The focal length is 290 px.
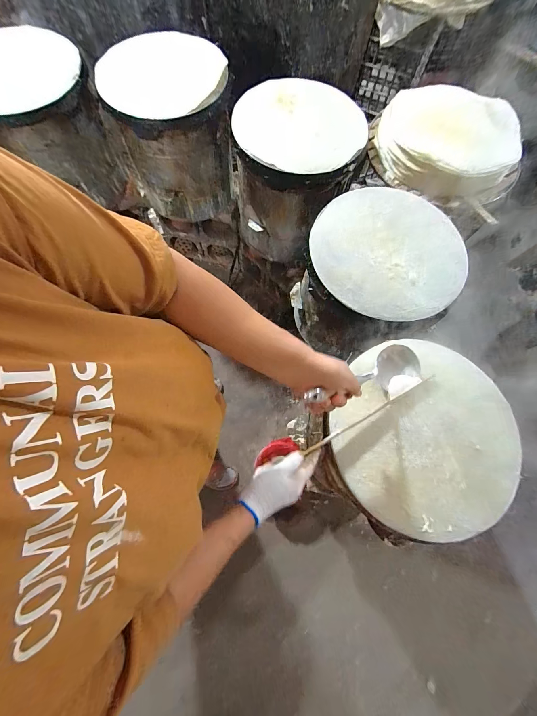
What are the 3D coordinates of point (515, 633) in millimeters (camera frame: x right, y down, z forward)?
(745, 826, 917)

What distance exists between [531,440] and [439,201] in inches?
39.03

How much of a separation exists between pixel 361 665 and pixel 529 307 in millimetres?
1442

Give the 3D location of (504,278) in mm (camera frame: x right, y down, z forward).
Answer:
(999, -344, 1234)

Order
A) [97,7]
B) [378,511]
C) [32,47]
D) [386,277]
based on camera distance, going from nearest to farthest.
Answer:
[378,511], [386,277], [32,47], [97,7]

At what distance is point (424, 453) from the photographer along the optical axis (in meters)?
0.542

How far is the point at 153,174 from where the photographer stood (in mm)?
918

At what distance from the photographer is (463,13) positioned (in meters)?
0.740

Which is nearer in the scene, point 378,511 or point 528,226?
point 378,511

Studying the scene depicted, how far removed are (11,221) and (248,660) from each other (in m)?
1.411

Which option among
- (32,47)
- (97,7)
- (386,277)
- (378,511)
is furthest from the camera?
(97,7)

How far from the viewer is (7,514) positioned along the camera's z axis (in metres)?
0.151

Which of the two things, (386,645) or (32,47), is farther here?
(386,645)

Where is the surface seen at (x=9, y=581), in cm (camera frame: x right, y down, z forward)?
(-14.7, 12.5, 16.4)

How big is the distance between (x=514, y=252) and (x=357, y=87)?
889 millimetres

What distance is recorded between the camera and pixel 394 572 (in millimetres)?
1043

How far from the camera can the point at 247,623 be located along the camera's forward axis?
1064 millimetres

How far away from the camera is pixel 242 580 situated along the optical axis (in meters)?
1.099

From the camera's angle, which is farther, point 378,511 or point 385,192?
point 385,192

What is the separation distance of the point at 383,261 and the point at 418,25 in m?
0.752

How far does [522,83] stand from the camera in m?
0.976

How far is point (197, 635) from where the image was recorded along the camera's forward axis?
41.20 inches

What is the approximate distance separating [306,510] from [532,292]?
1265 millimetres
